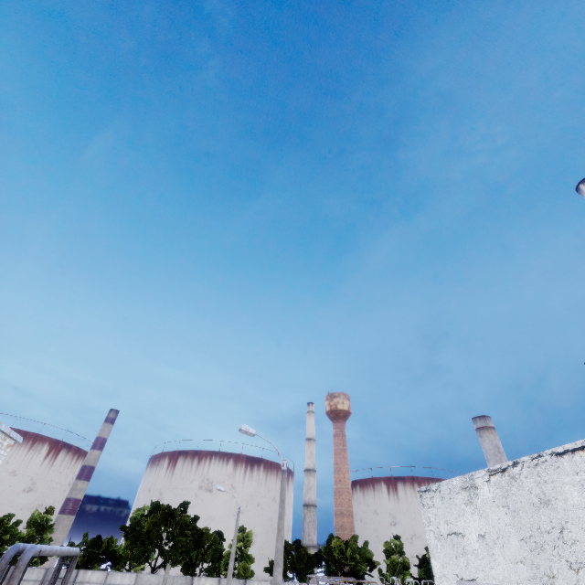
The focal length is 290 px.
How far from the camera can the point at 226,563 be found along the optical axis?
3609 centimetres

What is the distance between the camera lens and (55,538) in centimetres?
7144

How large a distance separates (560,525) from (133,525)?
41.4 m

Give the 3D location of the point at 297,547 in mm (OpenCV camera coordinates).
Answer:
(668, 33833, 38875)

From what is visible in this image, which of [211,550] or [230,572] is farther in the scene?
[211,550]

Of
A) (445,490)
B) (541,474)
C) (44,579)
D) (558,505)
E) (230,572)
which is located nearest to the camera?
(558,505)

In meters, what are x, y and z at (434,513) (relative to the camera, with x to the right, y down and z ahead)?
(5.58, 8.67, 11.49)

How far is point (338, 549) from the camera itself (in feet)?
128

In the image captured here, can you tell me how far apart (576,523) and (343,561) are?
43.5 metres

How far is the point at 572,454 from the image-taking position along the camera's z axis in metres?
7.52

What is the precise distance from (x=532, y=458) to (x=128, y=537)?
42372mm

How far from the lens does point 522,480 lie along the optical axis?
858cm

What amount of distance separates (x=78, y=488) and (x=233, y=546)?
267 feet

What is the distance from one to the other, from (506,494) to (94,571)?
1633 inches

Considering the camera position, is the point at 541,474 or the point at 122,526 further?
the point at 122,526

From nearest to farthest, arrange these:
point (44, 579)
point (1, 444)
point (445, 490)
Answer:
point (445, 490) < point (1, 444) < point (44, 579)

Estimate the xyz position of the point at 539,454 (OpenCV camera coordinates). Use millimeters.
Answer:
(6987, 4585, 8266)

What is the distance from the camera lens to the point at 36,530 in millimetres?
33531

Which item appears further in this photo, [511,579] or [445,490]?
[445,490]

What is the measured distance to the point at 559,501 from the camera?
7.57m

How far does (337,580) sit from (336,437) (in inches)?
2310

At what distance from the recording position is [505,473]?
909cm

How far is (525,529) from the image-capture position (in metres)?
8.23
